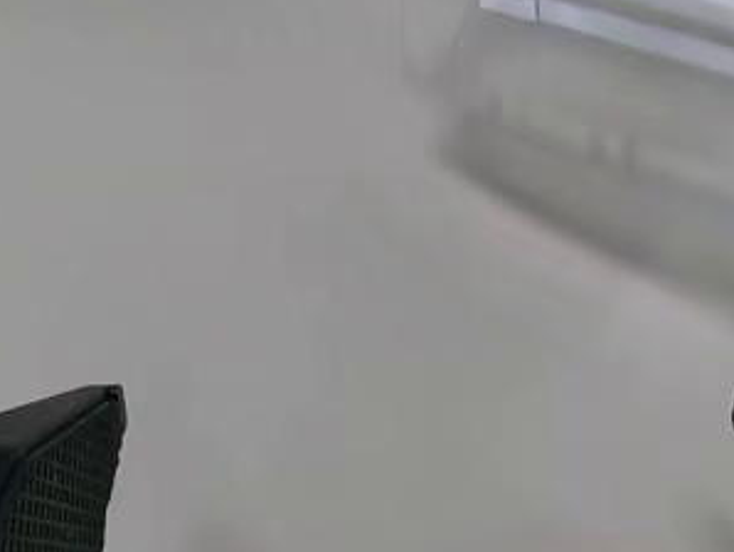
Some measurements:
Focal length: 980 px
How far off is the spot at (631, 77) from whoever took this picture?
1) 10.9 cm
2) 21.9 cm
2)

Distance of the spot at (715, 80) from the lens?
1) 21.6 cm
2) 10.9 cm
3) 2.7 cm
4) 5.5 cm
1)

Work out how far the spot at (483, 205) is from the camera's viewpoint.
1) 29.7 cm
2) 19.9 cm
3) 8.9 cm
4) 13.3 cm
2)

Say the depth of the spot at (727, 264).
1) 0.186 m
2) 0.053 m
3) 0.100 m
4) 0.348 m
1)

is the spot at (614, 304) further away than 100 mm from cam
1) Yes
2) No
1)

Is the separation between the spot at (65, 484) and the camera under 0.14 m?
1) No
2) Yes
2)

